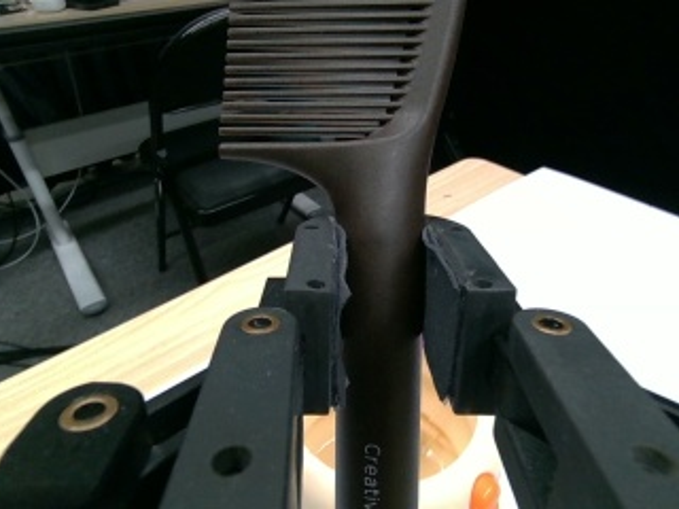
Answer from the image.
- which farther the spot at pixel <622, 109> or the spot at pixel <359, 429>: the spot at pixel <622, 109>
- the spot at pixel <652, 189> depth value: 106 cm
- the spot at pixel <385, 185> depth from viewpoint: 10 cm
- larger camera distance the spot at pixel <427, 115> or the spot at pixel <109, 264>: the spot at pixel <109, 264>
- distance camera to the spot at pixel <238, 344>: 7 cm
